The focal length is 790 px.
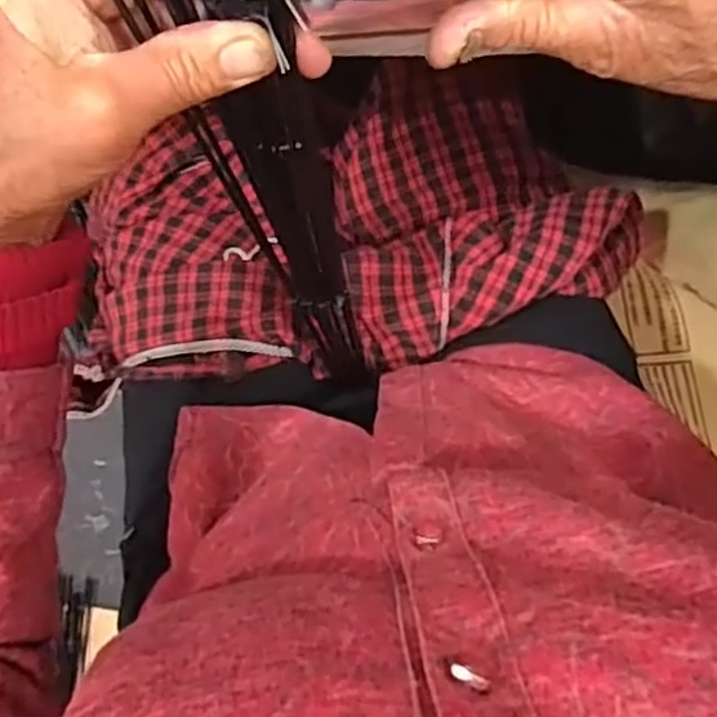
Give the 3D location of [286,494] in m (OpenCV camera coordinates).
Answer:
(-0.038, 0.066, 0.413)

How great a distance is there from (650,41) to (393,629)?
0.192 meters

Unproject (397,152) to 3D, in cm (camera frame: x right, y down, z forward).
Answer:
(2.9, -15.8, 59.1)

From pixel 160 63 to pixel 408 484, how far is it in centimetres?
18.9

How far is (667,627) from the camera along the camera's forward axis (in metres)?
0.227

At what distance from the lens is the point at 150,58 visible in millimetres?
223

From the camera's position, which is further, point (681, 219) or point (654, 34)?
point (681, 219)

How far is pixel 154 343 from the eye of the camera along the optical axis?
54.6 centimetres

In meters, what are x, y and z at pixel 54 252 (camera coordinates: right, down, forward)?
(-0.111, -0.039, 0.278)

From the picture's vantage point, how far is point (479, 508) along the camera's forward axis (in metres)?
0.313

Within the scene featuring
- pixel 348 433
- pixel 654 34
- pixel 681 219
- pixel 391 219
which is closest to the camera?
pixel 654 34

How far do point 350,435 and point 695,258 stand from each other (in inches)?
17.31

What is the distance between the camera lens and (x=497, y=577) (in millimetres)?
263

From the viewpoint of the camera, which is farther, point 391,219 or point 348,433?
point 391,219

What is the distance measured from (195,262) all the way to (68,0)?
0.351 m

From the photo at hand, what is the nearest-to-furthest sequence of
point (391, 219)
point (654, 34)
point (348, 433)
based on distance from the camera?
1. point (654, 34)
2. point (348, 433)
3. point (391, 219)

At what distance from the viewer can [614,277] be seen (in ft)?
1.914

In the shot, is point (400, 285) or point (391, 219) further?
point (391, 219)

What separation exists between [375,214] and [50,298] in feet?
1.176

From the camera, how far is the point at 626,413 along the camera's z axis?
509 millimetres

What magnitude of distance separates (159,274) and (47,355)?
27.2 centimetres

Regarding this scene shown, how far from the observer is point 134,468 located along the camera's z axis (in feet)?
1.864

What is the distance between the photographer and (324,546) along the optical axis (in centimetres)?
34.4
